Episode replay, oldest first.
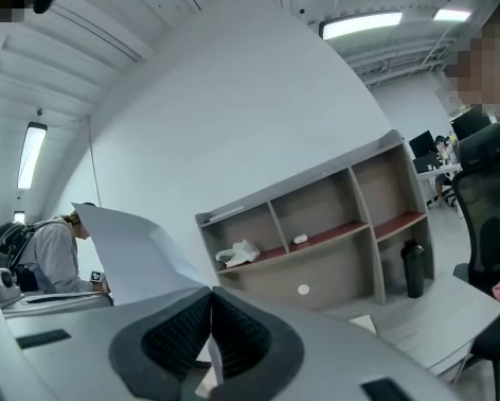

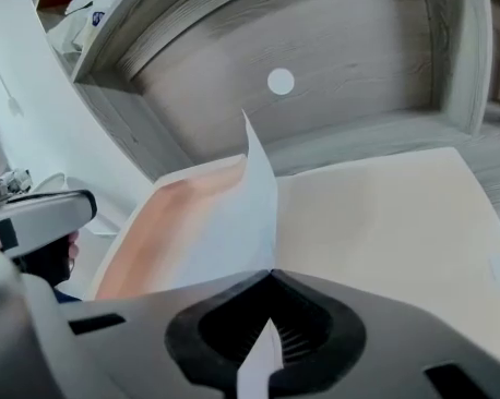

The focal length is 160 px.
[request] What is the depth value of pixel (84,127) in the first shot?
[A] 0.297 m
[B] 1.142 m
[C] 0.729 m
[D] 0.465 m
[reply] B
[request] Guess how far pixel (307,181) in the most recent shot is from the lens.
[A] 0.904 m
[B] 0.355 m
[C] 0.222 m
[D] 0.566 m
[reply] C
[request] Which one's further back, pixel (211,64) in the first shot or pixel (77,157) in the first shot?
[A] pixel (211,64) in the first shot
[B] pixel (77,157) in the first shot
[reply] B
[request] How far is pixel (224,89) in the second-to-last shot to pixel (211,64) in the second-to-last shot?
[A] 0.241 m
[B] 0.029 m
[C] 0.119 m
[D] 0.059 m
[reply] A
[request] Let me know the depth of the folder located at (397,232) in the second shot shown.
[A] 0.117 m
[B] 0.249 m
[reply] A
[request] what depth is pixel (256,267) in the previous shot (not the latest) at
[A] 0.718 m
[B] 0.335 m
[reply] A
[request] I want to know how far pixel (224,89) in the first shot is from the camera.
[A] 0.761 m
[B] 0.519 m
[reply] A
